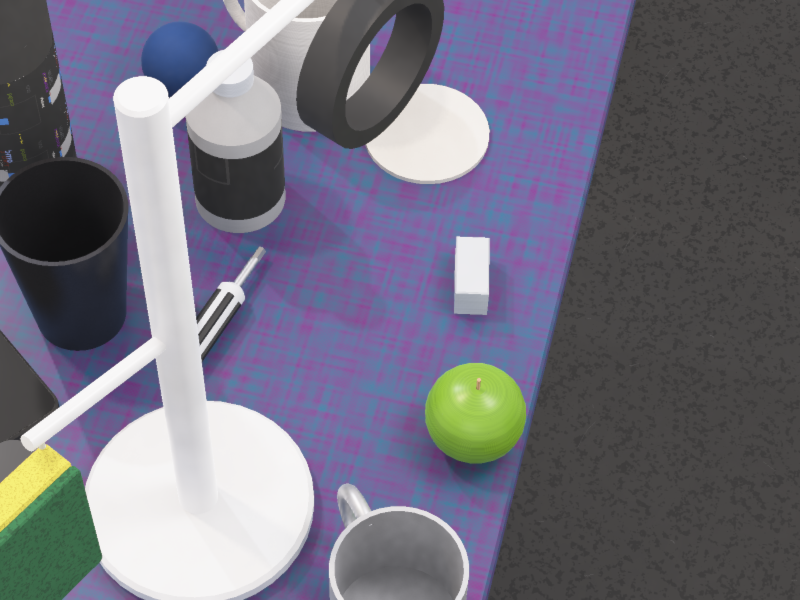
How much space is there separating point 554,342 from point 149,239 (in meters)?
1.398

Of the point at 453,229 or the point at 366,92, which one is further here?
the point at 453,229

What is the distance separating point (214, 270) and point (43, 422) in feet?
1.132

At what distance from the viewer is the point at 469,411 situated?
3.760ft

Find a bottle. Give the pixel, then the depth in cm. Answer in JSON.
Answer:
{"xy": [238, 153], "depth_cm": 121.9}

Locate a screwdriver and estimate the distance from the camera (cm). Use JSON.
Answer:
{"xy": [223, 306], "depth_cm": 123.0}

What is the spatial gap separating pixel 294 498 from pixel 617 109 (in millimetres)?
1432

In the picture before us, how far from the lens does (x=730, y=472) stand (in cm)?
217.6

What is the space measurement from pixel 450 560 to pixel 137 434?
224 millimetres

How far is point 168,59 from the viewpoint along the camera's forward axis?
1.314 metres

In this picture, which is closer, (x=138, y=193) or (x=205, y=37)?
(x=138, y=193)

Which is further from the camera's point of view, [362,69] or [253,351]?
[362,69]

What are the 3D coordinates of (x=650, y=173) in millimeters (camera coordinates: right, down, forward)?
(328, -166, 2429)

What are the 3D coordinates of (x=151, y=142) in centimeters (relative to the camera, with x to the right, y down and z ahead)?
(-11.4, -7.2, 85.4)

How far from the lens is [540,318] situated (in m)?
1.254

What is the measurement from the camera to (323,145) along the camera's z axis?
1.336m

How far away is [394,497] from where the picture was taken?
117.4cm

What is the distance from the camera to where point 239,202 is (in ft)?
4.139

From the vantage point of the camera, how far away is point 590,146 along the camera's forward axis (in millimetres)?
1341
